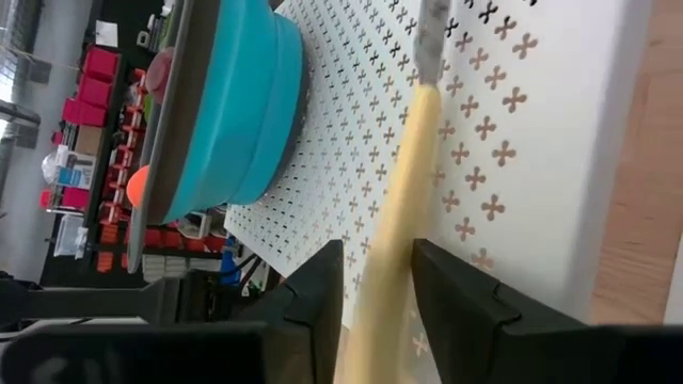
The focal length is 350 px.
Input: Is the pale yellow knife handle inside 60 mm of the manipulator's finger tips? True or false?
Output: True.
